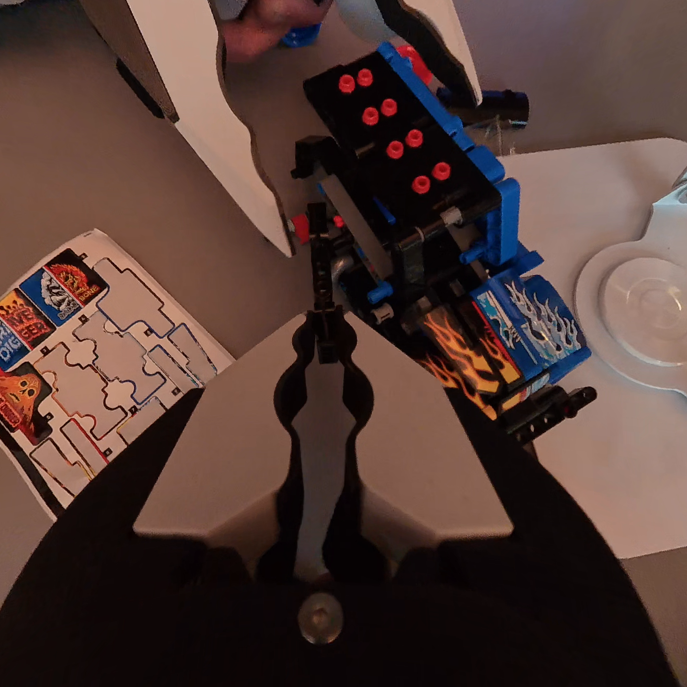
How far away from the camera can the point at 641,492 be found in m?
0.19

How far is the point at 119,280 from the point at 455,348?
17.9 centimetres

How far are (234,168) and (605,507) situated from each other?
227 mm

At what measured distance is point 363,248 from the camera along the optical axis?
0.15 meters

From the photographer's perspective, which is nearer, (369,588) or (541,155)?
(369,588)

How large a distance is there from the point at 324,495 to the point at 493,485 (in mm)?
127

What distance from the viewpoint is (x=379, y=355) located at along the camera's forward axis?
10.7 centimetres

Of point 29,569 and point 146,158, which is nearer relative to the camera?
point 29,569

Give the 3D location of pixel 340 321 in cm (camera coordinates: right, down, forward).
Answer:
(-0.1, -0.7, 12.9)

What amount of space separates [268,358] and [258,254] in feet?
0.43

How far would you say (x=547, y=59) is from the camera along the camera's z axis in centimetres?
27.9

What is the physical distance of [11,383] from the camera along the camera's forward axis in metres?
0.19

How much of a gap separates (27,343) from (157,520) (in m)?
0.19

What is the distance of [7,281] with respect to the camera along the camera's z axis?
201mm

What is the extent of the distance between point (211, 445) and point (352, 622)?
43mm

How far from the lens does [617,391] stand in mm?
208

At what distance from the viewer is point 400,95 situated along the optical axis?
0.478 ft

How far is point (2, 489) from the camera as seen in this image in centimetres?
17.2

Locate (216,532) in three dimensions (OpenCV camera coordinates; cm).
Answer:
(-2.1, 3.1, 6.2)

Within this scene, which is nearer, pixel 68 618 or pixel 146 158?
pixel 68 618

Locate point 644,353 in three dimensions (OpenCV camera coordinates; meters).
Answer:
(0.154, 0.006, 0.206)

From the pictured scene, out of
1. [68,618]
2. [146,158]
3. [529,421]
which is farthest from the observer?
[146,158]

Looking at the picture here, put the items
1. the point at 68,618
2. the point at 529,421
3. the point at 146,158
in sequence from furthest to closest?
1. the point at 146,158
2. the point at 529,421
3. the point at 68,618
